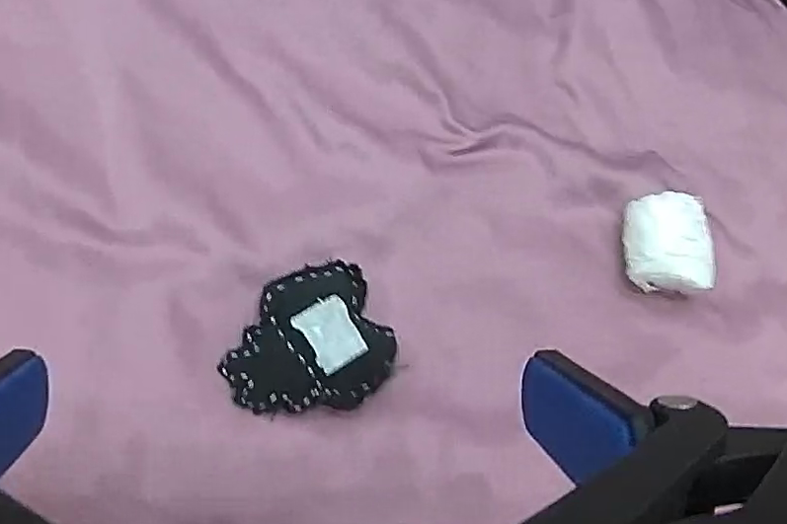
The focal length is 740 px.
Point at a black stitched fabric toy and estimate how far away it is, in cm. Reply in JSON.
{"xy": [308, 349], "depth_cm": 26.7}
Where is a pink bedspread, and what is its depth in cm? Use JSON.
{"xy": [100, 77], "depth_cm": 32.4}
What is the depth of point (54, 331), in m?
0.268
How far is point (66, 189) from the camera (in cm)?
29.8
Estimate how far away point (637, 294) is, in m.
0.309
